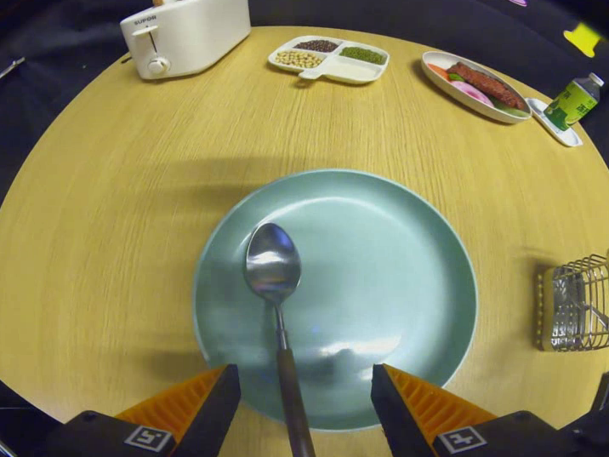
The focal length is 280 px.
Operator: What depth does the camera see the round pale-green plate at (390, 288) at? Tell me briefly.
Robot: About 19.7 centimetres from the camera.
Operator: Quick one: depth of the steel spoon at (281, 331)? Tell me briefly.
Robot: I'd say 17.6 centimetres.
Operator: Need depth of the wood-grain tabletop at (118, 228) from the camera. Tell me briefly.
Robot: About 21.6 centimetres from the camera.
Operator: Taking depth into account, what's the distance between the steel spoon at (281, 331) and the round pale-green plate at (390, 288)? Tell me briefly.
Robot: approx 8.9 centimetres
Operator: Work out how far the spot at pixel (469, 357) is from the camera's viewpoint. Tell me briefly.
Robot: It's about 18.0 centimetres away.
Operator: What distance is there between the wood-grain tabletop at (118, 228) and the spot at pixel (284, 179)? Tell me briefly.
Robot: The distance is about 16.0 centimetres.
